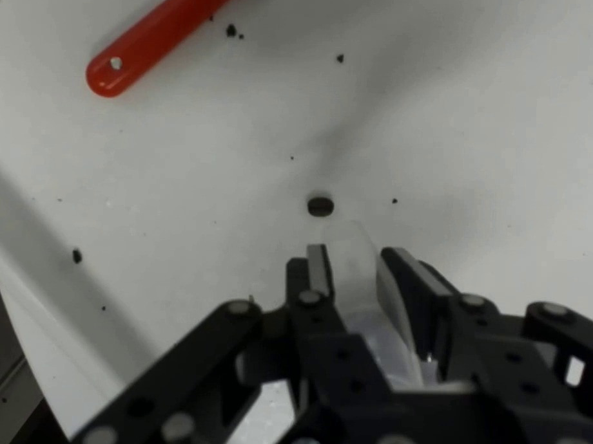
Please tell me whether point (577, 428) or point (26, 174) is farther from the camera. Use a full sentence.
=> Ranking point (577, 428) and point (26, 174) by depth, the farther comes out as point (26, 174).
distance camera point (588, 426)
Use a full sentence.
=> The estimated depth of point (588, 426) from the camera is 8.0 cm.
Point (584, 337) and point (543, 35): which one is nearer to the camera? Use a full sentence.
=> Weighing point (584, 337) against point (543, 35) for camera distance, the nearer is point (584, 337).
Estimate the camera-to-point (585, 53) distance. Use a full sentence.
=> Looking through the camera, point (585, 53) is about 21.8 cm away.
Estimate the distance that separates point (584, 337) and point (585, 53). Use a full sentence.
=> The 3D distance between point (584, 337) and point (585, 53) comes to 15.7 cm.
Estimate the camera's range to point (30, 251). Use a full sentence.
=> Looking through the camera, point (30, 251) is about 21.4 cm away.
